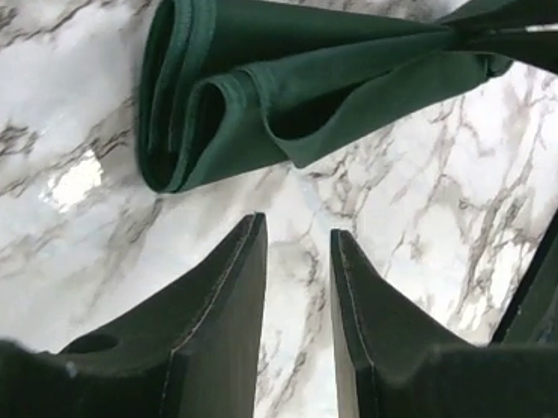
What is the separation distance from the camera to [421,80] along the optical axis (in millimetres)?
286

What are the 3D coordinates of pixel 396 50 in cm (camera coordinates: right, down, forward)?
(5.3, -7.2, 26.0)

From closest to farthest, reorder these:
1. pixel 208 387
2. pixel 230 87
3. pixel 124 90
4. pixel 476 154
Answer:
1. pixel 208 387
2. pixel 230 87
3. pixel 124 90
4. pixel 476 154

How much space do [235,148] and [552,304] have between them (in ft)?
1.42

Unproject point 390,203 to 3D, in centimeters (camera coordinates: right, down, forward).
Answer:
(6.8, -0.3, 35.4)

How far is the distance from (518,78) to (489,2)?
15.2cm

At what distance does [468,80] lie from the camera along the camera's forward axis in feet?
1.03

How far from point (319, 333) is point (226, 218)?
0.10m

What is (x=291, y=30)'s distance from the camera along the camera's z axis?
23.9cm

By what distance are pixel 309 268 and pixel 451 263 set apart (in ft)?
0.47

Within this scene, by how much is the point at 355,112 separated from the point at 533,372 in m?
0.23

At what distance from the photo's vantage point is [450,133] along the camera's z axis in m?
0.39

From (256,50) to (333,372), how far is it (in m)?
0.19

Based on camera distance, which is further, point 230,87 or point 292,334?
point 292,334

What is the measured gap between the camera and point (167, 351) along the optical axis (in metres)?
0.08

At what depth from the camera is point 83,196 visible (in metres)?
0.23

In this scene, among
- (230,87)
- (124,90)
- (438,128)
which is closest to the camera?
(230,87)

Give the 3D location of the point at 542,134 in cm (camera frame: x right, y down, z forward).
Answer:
(22.6, -6.4, 48.6)

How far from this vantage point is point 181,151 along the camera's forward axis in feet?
0.72

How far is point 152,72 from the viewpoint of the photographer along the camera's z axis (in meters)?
0.22

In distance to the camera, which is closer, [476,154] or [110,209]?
[110,209]

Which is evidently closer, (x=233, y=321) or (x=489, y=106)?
(x=233, y=321)

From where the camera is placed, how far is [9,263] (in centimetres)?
21.2
